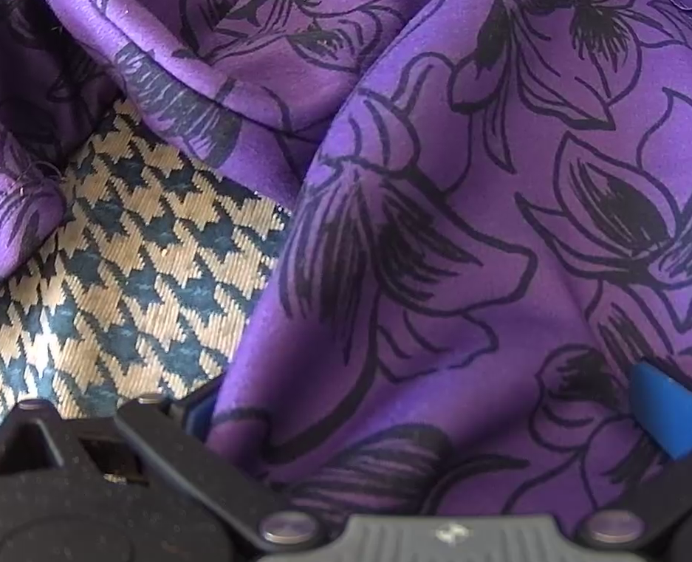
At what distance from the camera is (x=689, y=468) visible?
65mm

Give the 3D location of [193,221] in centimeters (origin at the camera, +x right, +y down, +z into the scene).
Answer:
(-5.5, -2.0, 19.2)

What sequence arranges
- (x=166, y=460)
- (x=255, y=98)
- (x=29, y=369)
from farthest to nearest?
(x=29, y=369), (x=255, y=98), (x=166, y=460)

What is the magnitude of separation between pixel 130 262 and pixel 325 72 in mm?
95

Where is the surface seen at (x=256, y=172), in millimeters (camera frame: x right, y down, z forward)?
(-27, -32, 161)

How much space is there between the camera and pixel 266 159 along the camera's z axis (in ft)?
0.524

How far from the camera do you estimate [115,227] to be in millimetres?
193

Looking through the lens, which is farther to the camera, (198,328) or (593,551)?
(198,328)

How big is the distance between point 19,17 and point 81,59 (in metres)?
0.037

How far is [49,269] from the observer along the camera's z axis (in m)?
0.193

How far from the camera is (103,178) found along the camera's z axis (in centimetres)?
20.2

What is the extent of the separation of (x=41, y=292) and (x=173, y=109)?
9.3 cm

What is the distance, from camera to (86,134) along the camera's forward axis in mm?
219

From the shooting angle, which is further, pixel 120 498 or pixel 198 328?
pixel 198 328

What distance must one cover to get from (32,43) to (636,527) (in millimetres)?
243

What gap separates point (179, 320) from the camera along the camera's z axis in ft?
0.571

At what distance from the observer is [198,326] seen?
0.562ft

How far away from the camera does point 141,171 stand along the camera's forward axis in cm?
20.6

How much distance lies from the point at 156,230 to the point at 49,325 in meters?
0.053

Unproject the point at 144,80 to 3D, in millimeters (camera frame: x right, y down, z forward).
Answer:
(-64, -59, 153)

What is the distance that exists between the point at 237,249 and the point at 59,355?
7.2 centimetres

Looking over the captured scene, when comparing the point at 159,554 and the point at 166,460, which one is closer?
the point at 159,554

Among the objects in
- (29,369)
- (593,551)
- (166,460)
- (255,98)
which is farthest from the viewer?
(29,369)
